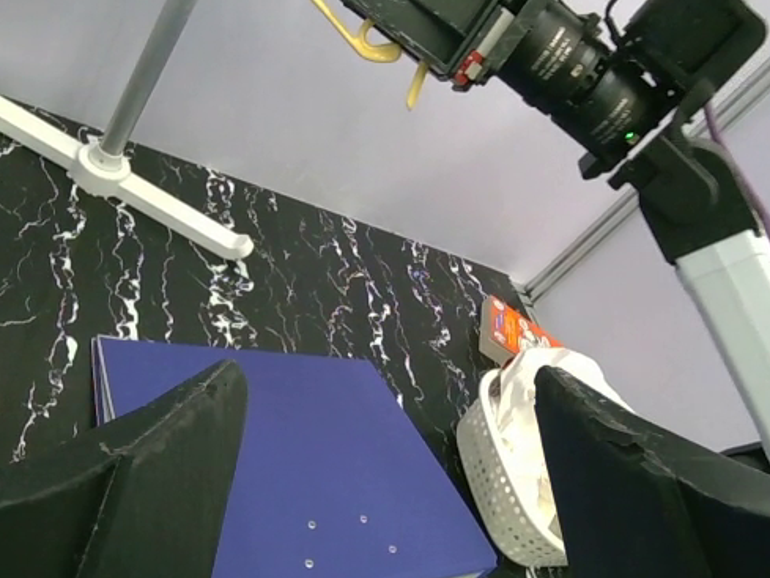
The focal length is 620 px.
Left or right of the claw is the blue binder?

left

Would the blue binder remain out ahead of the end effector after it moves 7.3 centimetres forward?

yep

